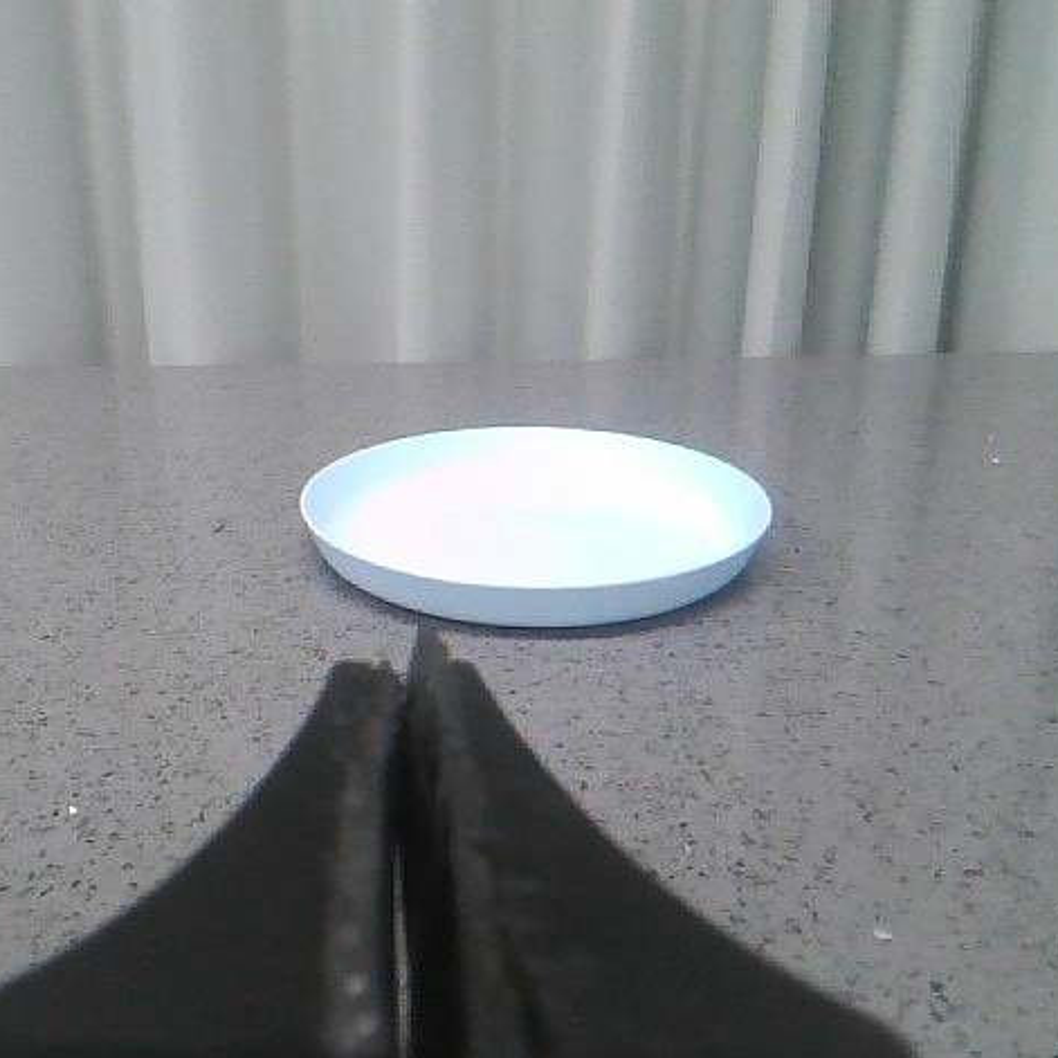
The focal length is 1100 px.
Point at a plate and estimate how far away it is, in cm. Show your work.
Location: (488, 526)
Endpoints: (308, 526), (767, 526)
Size in pixels = 767 - 308 = 459 px
Actual size ≈ 17.6 cm
Depth = focal length * actual size / size in pixels = 1100 * 17.6 / 459 = 42.2 cm
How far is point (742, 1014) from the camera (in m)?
0.061
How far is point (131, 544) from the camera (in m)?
0.456
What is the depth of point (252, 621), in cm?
38.6
